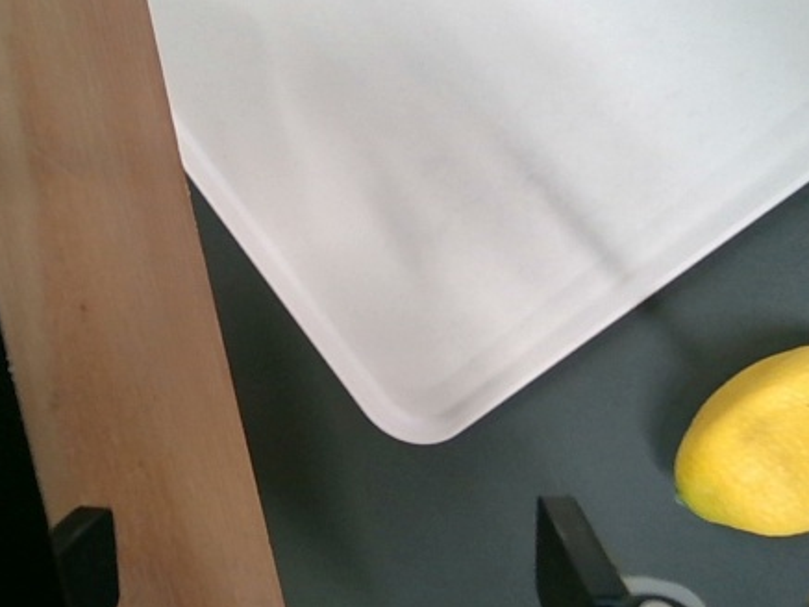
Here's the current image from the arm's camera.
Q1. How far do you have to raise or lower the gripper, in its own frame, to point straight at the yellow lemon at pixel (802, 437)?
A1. Down 0.020 metres

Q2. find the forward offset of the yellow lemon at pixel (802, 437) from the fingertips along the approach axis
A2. 0.094 metres

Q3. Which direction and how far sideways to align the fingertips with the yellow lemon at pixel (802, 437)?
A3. Right 0.164 metres

